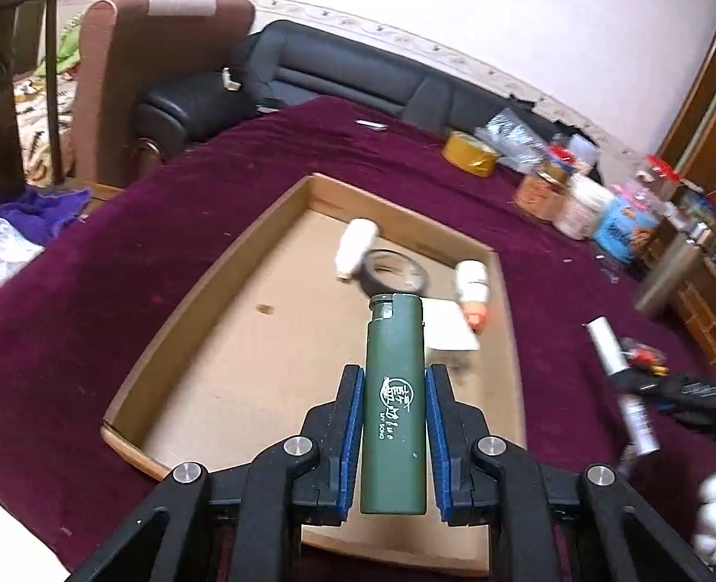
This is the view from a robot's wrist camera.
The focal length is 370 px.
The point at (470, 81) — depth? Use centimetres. around 145.6 cm
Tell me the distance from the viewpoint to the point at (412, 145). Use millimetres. around 639 mm
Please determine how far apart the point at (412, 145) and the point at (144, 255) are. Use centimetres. around 53.6 cm
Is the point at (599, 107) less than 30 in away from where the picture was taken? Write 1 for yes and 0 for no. 0
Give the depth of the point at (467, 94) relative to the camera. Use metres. around 1.388 m
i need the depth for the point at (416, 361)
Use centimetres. around 11.4 cm
